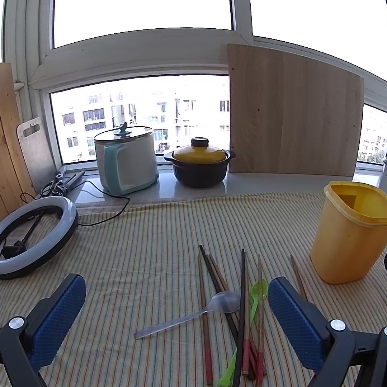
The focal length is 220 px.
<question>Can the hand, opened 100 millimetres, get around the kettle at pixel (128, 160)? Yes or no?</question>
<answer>no</answer>
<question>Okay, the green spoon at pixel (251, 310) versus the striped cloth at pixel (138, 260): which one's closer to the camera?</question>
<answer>green spoon</answer>
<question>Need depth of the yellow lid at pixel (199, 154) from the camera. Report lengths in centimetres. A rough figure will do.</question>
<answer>54</answer>
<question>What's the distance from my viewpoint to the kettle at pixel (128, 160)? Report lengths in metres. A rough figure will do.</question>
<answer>0.50</answer>
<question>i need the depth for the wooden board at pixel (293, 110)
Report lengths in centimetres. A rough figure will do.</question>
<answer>55</answer>
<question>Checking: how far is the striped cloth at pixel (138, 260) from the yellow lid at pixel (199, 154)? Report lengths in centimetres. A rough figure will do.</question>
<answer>31</answer>
